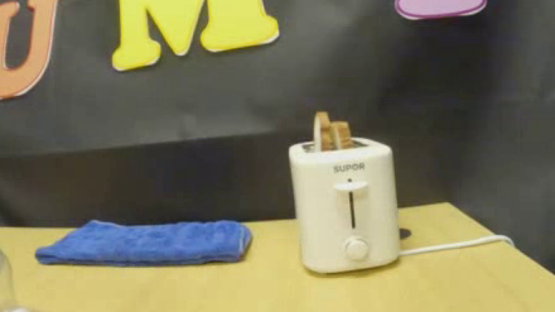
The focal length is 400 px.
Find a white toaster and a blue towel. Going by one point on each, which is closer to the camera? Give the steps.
White toaster: pixel (342, 177), depth ≈ 45.2 cm
Blue towel: pixel (101, 244), depth ≈ 59.8 cm
Compare the depths: 45.2 < 59.8
Closer: white toaster
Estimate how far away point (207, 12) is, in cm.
71.0
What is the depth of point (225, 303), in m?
0.416
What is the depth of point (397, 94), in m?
0.648
